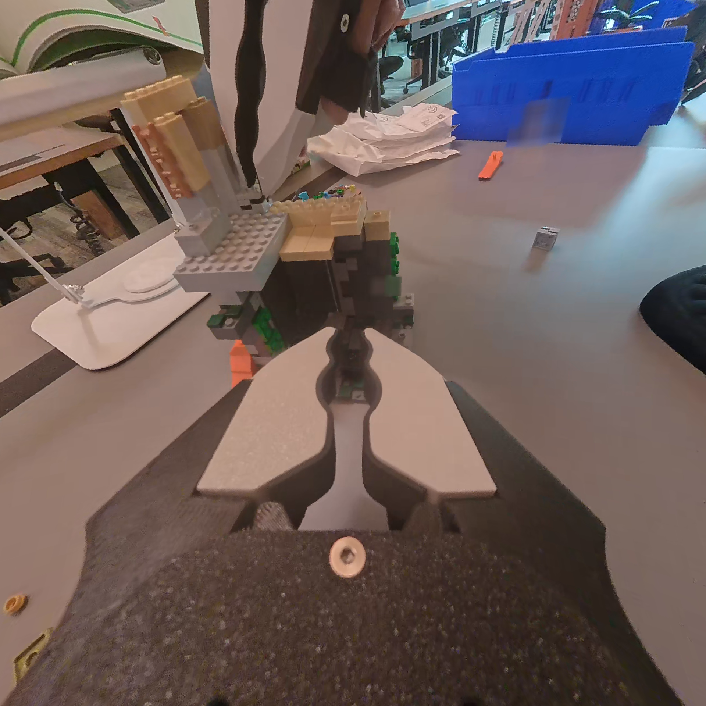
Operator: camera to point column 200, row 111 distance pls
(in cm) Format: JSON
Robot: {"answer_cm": 15.8}
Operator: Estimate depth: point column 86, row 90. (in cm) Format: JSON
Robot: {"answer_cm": 22.2}
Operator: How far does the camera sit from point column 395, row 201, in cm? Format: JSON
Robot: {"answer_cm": 39.7}
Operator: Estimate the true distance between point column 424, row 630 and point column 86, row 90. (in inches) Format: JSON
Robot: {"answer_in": 14.3}
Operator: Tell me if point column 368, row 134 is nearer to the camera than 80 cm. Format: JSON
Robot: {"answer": true}
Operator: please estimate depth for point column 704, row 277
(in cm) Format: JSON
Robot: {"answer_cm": 20.8}
